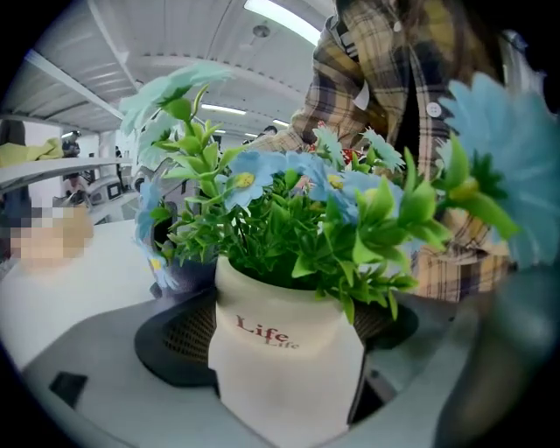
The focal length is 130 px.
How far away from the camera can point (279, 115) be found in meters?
3.840

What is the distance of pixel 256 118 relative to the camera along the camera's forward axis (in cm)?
399.8

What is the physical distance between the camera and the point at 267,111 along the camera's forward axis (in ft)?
11.693

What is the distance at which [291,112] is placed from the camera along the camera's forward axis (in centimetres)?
348.6
